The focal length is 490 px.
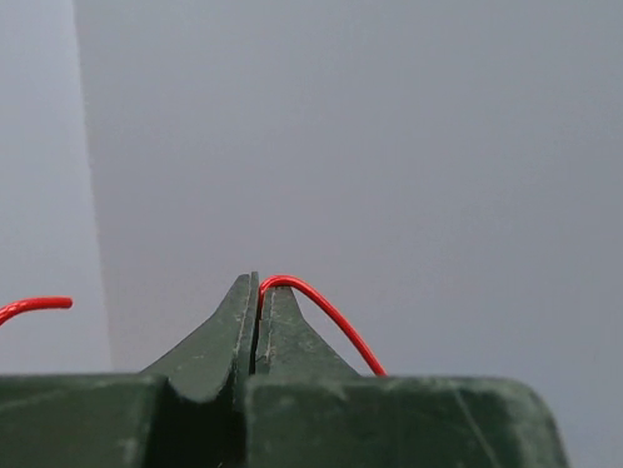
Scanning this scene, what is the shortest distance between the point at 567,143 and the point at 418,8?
0.21m

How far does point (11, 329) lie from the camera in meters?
0.47

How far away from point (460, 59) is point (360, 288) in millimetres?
289

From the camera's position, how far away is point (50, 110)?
49.3cm

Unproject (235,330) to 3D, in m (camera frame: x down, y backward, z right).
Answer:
(0.020, -0.098, -0.015)

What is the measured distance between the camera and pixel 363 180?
57.1 cm

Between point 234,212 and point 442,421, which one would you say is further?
point 234,212

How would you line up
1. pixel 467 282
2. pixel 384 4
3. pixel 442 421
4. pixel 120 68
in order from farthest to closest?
1. pixel 467 282
2. pixel 120 68
3. pixel 384 4
4. pixel 442 421

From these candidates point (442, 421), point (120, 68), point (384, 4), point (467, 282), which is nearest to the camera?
point (442, 421)

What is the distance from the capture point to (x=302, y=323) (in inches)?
4.07

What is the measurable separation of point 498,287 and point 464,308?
4.8 centimetres

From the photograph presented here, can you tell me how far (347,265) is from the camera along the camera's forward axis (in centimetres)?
61.5

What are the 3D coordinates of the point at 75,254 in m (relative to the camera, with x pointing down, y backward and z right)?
(0.025, -0.574, -0.285)

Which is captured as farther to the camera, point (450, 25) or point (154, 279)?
point (154, 279)

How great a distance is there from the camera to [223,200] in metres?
0.60

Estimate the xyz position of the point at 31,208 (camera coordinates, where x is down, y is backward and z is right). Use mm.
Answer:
(-26, -480, -284)

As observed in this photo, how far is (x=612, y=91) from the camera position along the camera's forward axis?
51.2cm

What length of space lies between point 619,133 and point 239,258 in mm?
448

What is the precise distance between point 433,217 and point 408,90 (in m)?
0.15

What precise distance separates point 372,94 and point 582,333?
1.290 ft

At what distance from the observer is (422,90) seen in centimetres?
52.7

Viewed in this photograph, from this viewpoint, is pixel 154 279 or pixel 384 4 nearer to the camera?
pixel 384 4

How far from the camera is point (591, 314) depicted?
1.998 feet
